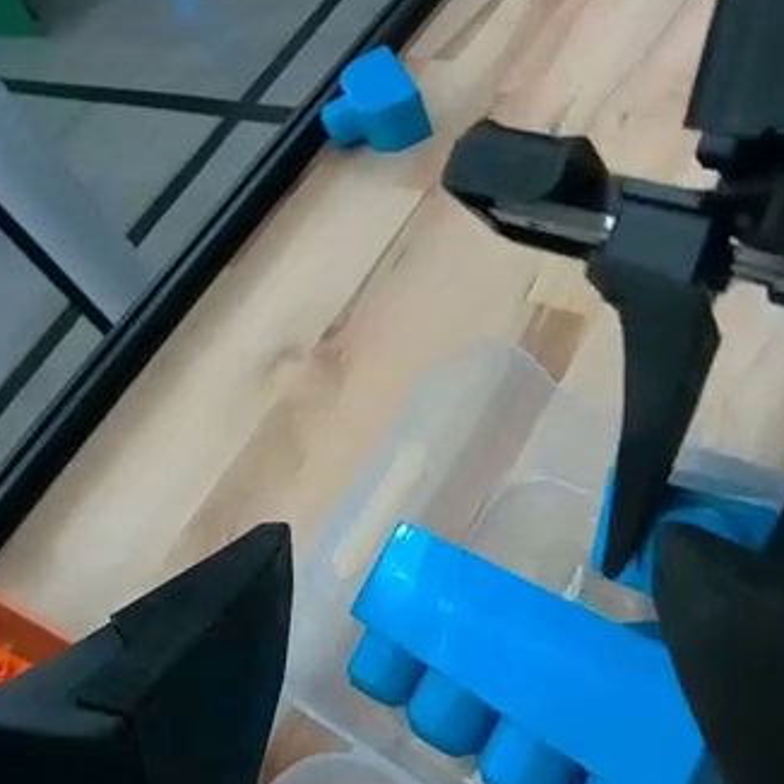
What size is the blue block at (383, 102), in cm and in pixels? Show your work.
True size ≈ 5.9 cm
Opposite edges: (328, 130), (414, 87)
Size in pixels = √((414 − 328)² + (130 − 87)²) = 96 px
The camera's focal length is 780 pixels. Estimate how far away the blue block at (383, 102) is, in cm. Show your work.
Distance = focal length × true size ÷ size in pixels = 780 × 5.9 ÷ 96 = 47.9 cm
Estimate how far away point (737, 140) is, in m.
0.146
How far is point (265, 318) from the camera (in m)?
0.434
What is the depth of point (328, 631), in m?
0.322
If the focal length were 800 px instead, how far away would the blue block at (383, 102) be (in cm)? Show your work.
Distance = focal length × true size ÷ size in pixels = 800 × 5.9 ÷ 96 = 49.2 cm
